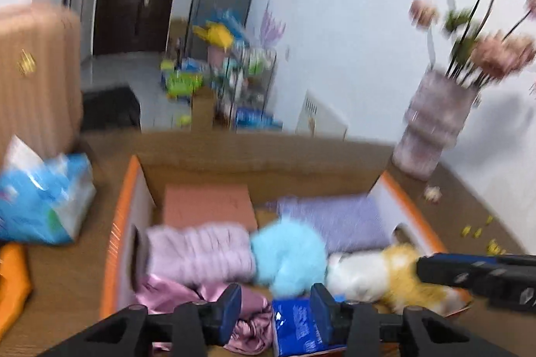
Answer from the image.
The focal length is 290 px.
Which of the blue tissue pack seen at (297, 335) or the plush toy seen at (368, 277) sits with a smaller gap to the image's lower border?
The blue tissue pack
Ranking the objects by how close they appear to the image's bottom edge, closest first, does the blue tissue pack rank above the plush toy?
Yes
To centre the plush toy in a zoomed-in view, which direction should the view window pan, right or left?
Right
